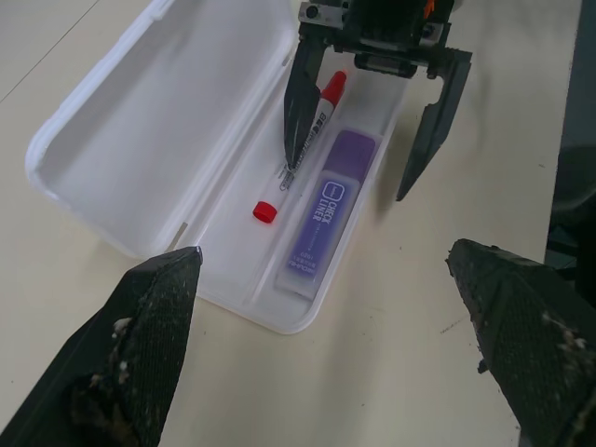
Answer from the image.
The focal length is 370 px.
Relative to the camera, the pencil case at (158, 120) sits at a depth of 179 mm.
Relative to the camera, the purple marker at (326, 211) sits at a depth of 212 mm.
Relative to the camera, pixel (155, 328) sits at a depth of 70 mm.
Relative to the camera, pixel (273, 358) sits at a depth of 195 mm.
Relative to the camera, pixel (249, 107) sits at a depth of 253 mm.
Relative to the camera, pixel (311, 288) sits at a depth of 210 mm.
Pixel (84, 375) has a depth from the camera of 55 mm.
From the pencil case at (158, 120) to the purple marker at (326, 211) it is 101 mm.
